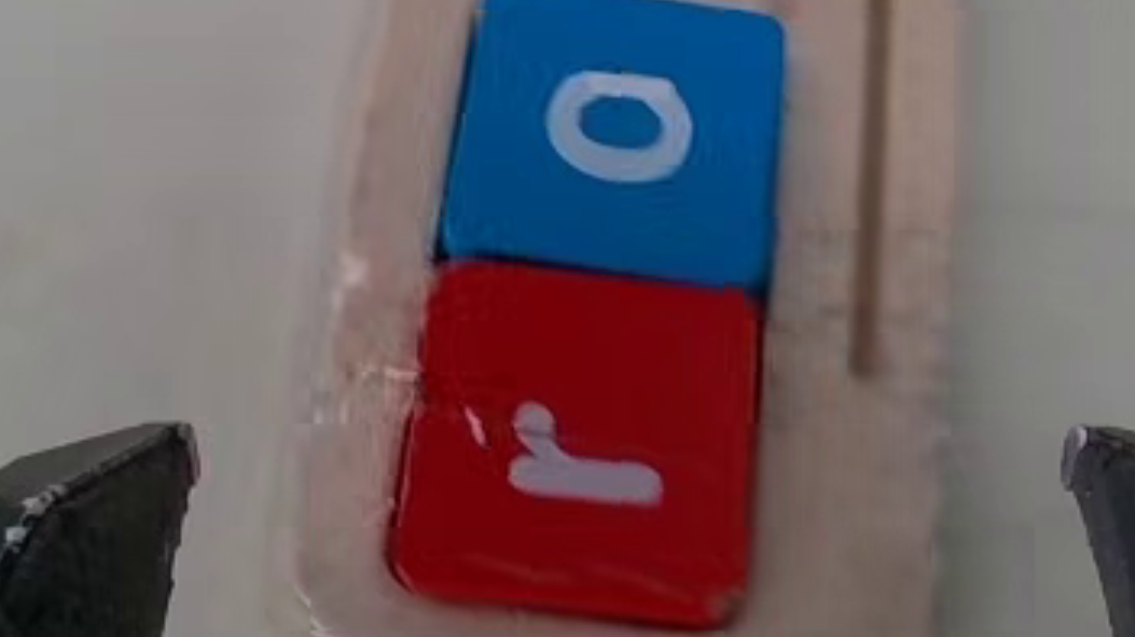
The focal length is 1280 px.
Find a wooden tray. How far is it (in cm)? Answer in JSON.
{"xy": [907, 82], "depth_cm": 13.2}
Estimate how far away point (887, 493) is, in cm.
12.0
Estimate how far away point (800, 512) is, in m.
0.119
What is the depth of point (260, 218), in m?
0.125
